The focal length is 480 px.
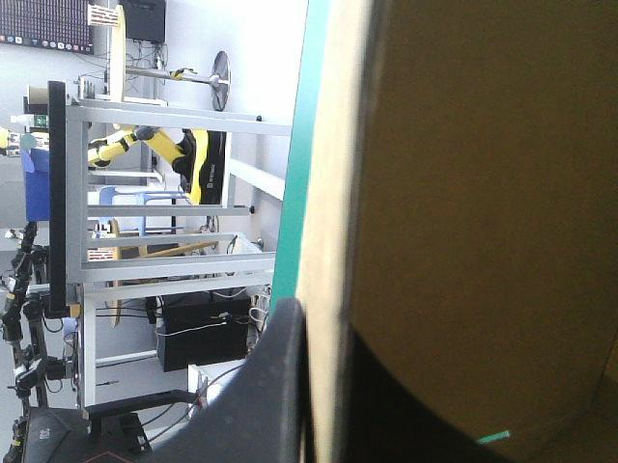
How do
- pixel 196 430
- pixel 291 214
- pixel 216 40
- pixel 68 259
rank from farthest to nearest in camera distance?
pixel 216 40
pixel 68 259
pixel 291 214
pixel 196 430

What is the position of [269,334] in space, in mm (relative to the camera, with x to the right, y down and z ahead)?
(-7, 26, 97)

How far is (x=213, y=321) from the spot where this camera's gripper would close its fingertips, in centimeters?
316.9

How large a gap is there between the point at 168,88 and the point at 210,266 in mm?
3148

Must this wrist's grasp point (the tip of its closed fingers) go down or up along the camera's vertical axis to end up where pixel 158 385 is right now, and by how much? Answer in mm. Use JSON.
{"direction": "down", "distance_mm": 1120}

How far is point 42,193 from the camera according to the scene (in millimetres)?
2074

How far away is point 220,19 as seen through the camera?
3630mm

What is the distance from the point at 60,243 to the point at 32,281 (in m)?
0.756

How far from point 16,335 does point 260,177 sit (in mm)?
1499

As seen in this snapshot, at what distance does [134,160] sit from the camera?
16.875 ft

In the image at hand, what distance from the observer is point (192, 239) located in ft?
11.856

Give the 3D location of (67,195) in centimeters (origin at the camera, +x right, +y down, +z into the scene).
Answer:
(-91.6, -4.8, 185.5)

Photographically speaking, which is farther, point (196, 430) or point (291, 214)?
point (291, 214)

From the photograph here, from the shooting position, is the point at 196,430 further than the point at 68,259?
No

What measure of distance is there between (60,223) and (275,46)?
1551 mm

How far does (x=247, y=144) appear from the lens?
3.297 metres

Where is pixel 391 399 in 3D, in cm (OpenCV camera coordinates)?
(1.3, 2.9, 7.3)

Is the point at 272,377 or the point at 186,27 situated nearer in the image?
the point at 272,377

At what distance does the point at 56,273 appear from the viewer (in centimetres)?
185.9

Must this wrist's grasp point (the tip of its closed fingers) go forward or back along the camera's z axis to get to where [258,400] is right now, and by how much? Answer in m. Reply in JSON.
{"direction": "back", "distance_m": 0.046}

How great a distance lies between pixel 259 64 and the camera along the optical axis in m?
2.966

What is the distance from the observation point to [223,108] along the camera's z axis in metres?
3.532

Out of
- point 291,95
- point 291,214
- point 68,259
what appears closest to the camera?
point 291,214

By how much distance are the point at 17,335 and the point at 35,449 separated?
27.18 inches

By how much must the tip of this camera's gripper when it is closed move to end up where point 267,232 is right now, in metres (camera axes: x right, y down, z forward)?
(-0.252, 0.139, 3.096)

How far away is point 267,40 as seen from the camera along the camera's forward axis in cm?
285.2

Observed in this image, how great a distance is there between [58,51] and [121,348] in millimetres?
3121
